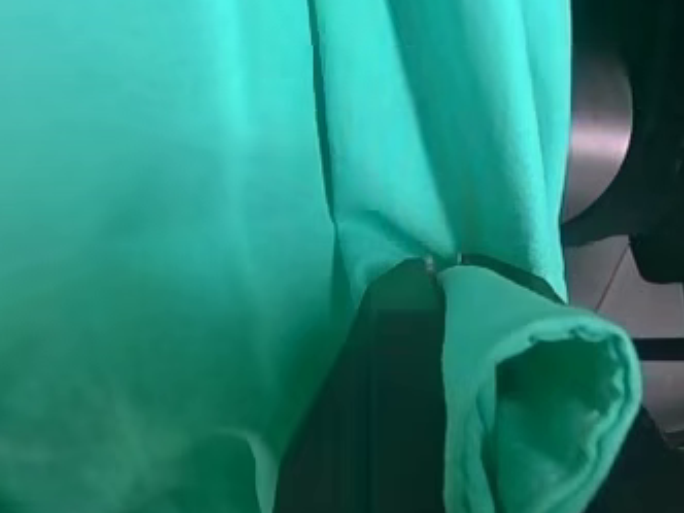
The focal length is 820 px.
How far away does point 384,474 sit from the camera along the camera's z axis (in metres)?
0.06

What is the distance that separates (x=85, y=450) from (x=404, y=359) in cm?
4.8

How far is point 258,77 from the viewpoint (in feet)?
0.32

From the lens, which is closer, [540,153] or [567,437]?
[567,437]

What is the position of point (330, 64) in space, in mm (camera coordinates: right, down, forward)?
(-1, -23, 96)

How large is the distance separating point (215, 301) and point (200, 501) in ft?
0.08

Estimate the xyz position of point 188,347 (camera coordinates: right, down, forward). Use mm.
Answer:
(-18, 11, 98)

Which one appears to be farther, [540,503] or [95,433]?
[95,433]

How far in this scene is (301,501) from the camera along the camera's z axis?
63mm

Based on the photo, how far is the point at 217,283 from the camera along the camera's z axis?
0.319 ft

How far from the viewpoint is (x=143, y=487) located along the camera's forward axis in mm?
100

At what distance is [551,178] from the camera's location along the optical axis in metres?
0.09

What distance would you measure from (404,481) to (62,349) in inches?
2.10

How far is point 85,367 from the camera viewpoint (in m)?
0.10

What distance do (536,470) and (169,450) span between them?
0.169 feet

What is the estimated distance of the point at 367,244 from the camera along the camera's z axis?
0.316ft

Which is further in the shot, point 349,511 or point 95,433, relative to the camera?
point 95,433

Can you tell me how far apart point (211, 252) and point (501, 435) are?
1.77 inches

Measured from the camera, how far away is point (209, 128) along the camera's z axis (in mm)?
96

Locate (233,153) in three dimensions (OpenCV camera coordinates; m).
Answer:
(-0.013, -0.012, 0.097)
